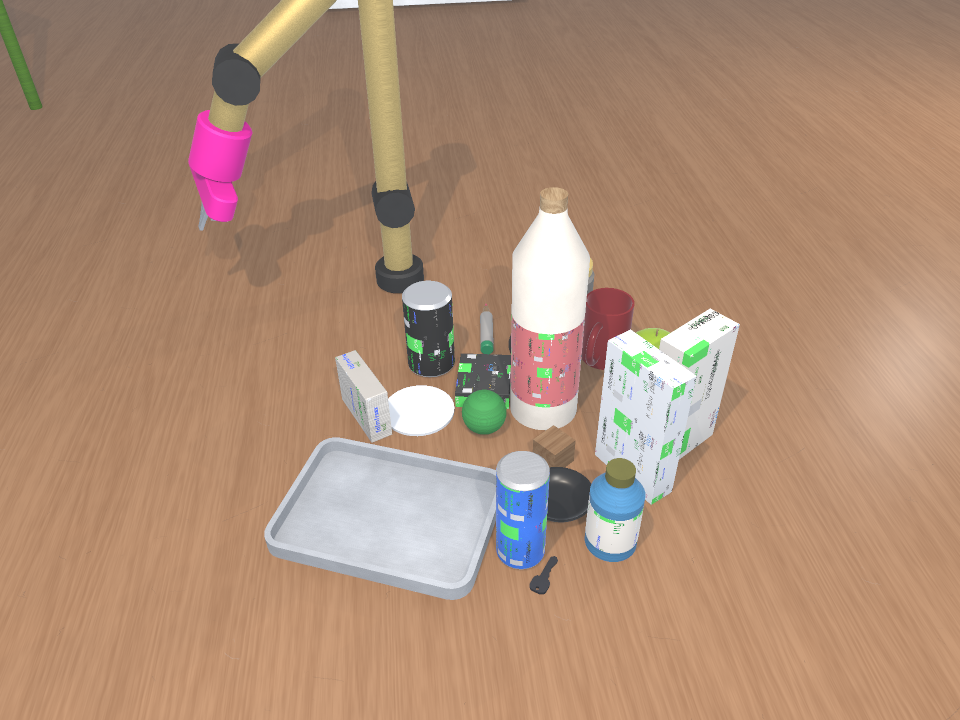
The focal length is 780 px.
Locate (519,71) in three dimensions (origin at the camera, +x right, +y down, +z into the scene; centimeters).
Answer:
(10.3, -74.9, 201.9)

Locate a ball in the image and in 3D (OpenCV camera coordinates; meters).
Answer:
(484, 412), at (0.006, 0.064, 0.955)

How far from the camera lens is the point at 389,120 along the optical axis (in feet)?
3.522

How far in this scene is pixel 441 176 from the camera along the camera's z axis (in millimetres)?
1558

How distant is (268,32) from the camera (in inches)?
37.94

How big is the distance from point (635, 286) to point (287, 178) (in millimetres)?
751

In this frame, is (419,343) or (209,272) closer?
(419,343)

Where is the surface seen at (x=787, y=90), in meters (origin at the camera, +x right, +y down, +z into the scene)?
(0.748, -0.655, 1.890)

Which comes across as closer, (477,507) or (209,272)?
(477,507)

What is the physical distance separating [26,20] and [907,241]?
2569mm

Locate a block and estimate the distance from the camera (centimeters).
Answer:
(555, 447), 92.3 centimeters

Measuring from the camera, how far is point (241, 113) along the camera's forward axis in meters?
1.019

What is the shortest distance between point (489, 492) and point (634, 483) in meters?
0.192

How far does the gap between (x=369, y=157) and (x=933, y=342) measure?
109.8 centimetres

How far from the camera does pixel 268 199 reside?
1.493 metres

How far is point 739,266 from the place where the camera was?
128.8cm

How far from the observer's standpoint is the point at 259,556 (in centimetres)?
85.2

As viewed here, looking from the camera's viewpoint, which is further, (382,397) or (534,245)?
(382,397)

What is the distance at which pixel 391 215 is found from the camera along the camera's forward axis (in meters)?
1.154
